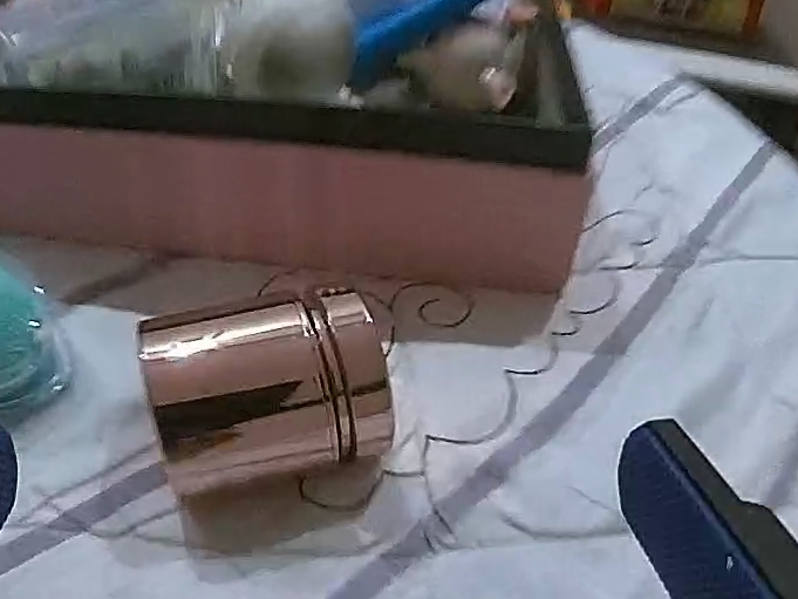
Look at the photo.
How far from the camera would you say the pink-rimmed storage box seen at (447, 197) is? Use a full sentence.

The pink-rimmed storage box seen at (447, 197) sits 20.1 centimeters from the camera.

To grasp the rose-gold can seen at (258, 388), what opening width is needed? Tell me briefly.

The rose-gold can seen at (258, 388) is roughly 5.0 centimeters across.

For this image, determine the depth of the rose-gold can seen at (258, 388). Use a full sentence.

The rose-gold can seen at (258, 388) is at a depth of 14.8 centimeters.

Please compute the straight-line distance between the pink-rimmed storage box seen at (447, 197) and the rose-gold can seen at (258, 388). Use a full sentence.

Measured point to point, the pink-rimmed storage box seen at (447, 197) and the rose-gold can seen at (258, 388) are 8.3 centimeters apart.

